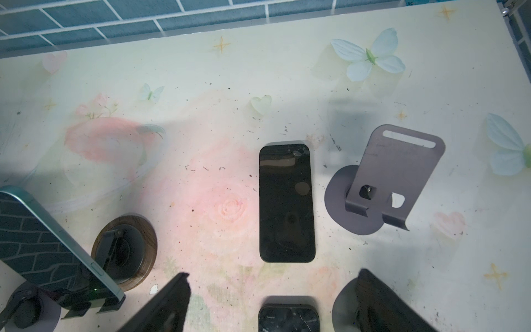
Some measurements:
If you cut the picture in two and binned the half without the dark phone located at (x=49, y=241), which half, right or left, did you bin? right
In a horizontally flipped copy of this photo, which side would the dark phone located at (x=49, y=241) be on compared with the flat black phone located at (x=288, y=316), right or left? right
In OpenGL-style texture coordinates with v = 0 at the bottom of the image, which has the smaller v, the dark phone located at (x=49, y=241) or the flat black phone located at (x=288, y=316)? the flat black phone
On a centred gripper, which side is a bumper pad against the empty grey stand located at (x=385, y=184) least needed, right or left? left
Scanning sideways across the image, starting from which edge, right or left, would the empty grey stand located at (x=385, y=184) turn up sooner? right
